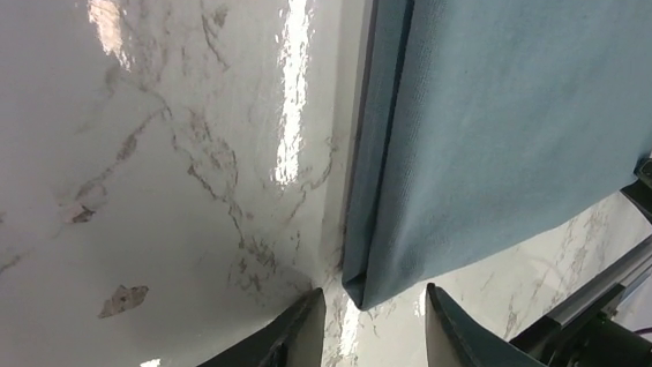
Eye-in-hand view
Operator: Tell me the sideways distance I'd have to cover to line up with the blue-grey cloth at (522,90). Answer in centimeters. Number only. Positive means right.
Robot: 5.3
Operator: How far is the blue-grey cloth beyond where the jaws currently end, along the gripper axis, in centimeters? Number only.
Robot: 6.0
